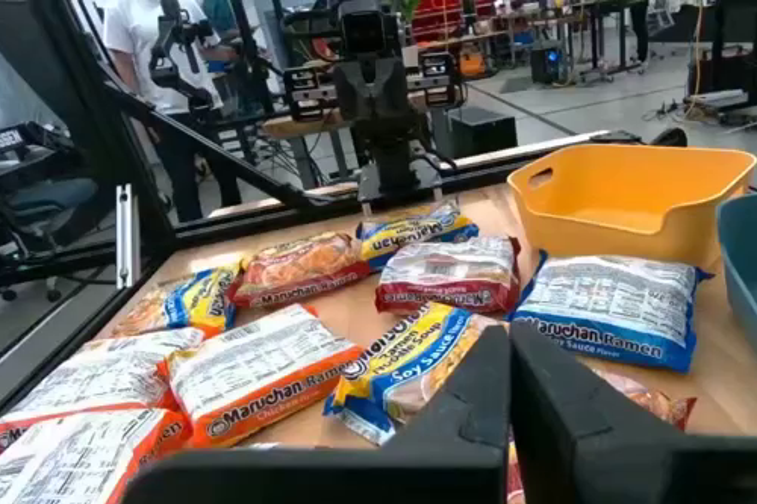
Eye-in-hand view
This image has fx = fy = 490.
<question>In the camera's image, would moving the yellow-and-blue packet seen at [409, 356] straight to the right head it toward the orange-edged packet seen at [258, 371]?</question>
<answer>no</answer>
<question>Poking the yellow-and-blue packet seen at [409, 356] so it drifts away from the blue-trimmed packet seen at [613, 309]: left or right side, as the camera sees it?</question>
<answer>right</answer>
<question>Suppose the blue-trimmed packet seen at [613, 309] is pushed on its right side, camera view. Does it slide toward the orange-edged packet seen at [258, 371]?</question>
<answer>yes</answer>
